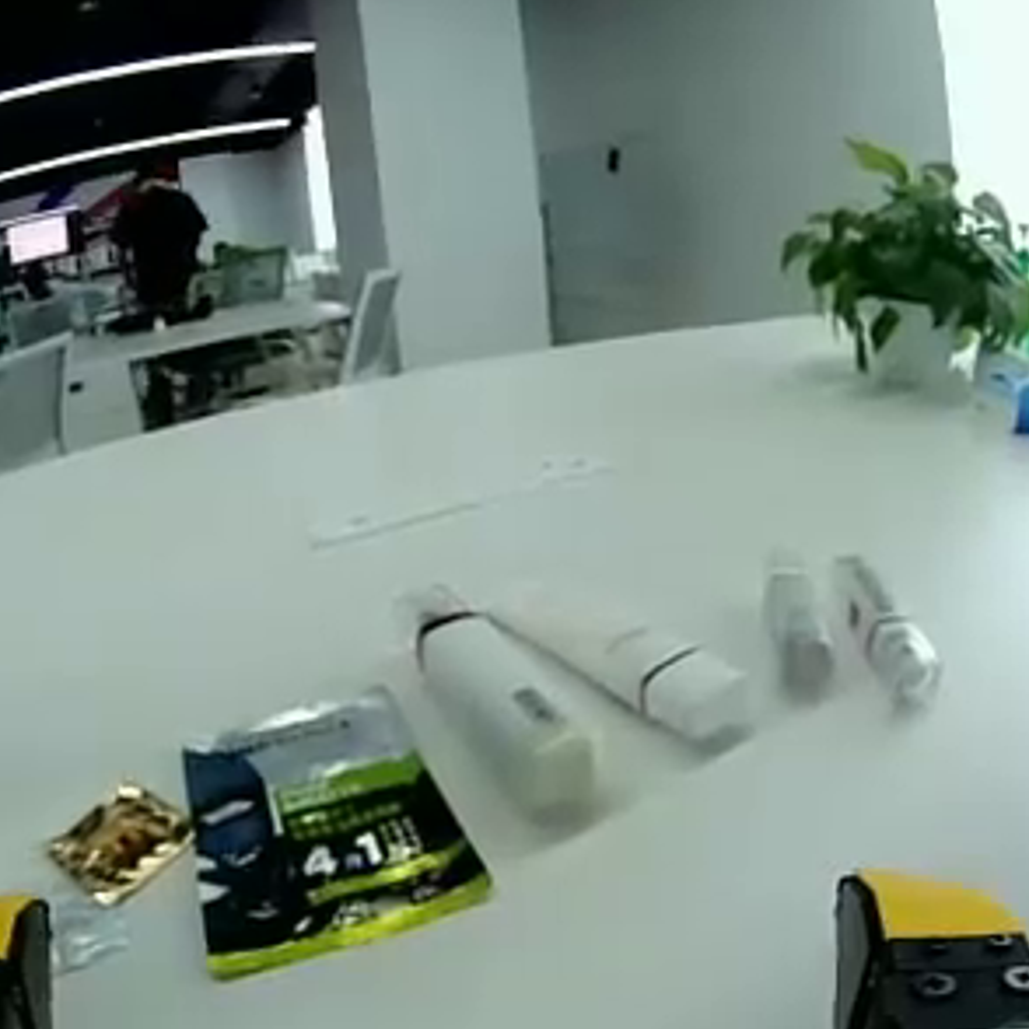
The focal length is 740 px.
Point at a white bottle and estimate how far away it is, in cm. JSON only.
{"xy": [481, 677], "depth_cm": 35.1}
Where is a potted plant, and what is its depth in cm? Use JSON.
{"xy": [925, 271], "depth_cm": 78.4}
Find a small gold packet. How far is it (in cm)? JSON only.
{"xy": [131, 834], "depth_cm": 31.6}
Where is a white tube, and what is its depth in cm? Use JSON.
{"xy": [635, 659], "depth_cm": 36.7}
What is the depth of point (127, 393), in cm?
223.6
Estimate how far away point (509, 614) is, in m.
0.466
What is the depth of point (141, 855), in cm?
30.3
